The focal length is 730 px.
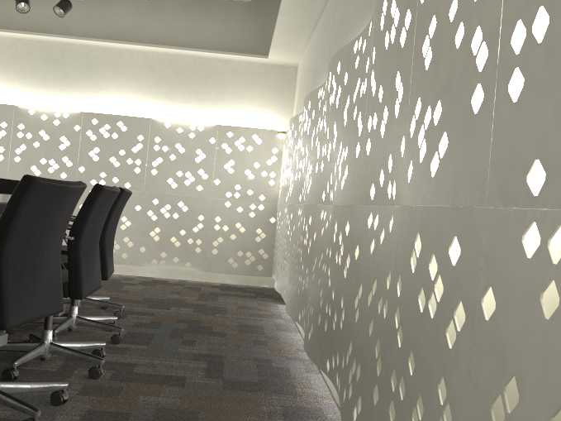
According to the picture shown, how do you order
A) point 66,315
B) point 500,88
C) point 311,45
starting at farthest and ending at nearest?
point 311,45
point 66,315
point 500,88

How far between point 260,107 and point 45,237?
4521 millimetres

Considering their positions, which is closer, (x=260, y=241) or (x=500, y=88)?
(x=500, y=88)

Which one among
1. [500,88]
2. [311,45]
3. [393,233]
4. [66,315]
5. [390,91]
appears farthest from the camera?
[311,45]

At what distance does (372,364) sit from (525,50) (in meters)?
1.06

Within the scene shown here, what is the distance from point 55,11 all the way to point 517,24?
438cm

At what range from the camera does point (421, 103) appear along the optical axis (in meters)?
1.61

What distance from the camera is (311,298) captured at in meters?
3.36

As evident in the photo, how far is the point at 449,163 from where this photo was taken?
1335 mm

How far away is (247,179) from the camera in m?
6.50

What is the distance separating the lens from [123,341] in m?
3.63

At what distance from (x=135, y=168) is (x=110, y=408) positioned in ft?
13.6

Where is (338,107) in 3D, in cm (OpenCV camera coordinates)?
(24, -43, 302)

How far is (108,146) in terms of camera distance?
641 centimetres

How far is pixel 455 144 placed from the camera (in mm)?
1313

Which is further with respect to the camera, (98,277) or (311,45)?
(311,45)

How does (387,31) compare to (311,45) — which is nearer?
(387,31)

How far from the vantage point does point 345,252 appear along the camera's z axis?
2470 mm

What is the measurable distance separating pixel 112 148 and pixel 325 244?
3.72 m

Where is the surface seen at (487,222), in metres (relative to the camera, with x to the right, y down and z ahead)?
(0.32, 0.02, 1.15)

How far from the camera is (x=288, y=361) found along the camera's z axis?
3.54 metres

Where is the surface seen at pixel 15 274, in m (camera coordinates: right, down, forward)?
(-0.77, 0.19, 2.14)

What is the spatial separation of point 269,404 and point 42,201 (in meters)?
1.15
